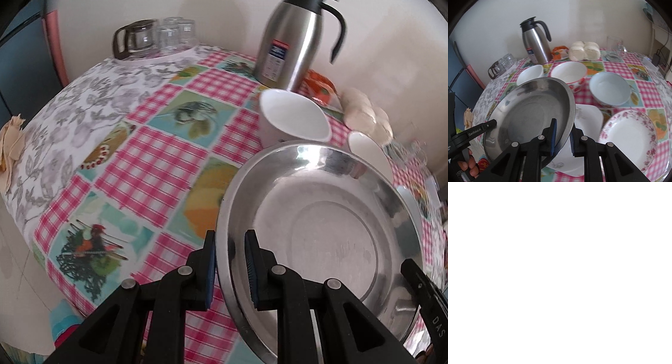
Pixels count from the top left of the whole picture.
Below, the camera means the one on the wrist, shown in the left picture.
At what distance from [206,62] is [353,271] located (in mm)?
511

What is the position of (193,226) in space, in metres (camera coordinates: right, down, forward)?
(-0.034, 0.050, 0.198)

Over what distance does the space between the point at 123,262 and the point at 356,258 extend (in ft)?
0.78

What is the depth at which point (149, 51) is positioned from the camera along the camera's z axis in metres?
0.39

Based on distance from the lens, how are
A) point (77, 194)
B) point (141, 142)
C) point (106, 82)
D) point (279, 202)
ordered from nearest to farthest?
point (279, 202) → point (77, 194) → point (141, 142) → point (106, 82)

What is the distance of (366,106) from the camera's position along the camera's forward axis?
0.29m

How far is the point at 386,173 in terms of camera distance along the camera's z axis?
0.729 ft

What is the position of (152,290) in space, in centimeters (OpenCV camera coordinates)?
(-3.2, 4.7, 6.6)

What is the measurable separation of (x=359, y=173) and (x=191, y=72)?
0.38 meters

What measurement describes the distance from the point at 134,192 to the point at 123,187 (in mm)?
17

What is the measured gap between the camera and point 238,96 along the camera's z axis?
12.94 inches

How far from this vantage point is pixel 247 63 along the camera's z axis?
1.395 ft

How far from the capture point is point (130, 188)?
211 millimetres

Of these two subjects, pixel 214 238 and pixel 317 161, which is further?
pixel 317 161

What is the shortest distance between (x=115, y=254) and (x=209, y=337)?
0.13m

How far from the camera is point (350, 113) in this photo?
12.27 inches

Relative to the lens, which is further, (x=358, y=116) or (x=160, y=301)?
(x=358, y=116)

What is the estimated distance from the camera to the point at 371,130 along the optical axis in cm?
31.3

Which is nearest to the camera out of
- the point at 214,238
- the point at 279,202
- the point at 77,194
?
the point at 214,238

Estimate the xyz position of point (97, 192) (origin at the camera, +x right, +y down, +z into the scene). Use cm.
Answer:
(-16.7, 1.3, 20.0)

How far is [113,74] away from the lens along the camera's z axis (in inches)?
13.79

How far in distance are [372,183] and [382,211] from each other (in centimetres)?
3.6

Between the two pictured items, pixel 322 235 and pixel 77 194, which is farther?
pixel 77 194
